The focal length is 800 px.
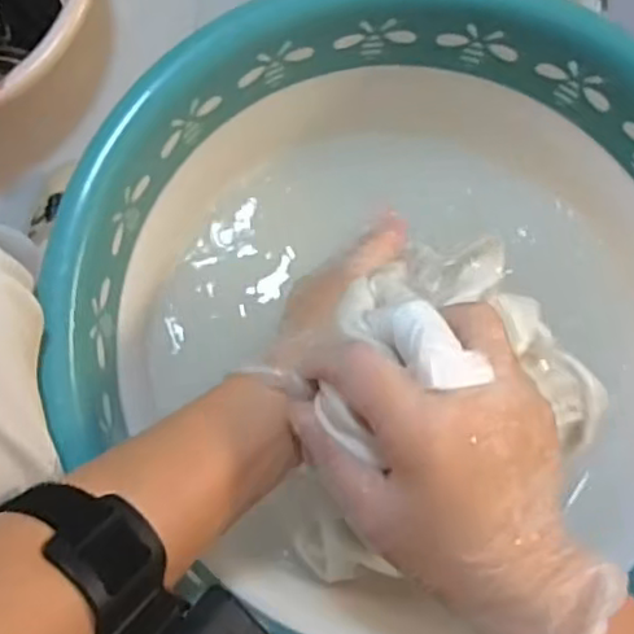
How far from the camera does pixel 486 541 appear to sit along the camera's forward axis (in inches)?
11.77

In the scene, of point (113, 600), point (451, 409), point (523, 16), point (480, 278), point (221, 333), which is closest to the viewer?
point (113, 600)

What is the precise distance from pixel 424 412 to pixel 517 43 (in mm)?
241

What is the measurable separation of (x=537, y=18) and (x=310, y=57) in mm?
121

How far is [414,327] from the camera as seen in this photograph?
0.313 meters

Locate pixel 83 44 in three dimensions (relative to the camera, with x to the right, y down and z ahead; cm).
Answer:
(-23.7, -27.6, 78.8)

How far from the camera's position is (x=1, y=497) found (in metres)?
0.294

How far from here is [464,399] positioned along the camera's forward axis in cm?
30.3

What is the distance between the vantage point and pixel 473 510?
0.299 m

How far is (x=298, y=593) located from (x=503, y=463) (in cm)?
19.4

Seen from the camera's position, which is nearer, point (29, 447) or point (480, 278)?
point (29, 447)

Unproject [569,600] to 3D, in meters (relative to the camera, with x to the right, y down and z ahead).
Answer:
(0.091, 0.103, 0.299)

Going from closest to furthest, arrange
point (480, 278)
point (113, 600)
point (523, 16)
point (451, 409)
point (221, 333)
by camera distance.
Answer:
point (113, 600) → point (451, 409) → point (480, 278) → point (523, 16) → point (221, 333)

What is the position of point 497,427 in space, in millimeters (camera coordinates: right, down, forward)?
(67, 41, 306)

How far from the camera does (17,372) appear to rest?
1.009ft

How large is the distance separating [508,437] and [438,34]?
0.237 meters

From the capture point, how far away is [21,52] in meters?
0.654

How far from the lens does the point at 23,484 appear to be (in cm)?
30.2

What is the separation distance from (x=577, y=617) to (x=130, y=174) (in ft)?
0.900

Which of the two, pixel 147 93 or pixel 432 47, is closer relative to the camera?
pixel 147 93

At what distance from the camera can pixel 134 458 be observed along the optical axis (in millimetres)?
310

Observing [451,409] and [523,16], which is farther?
[523,16]

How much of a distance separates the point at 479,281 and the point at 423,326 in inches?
3.00
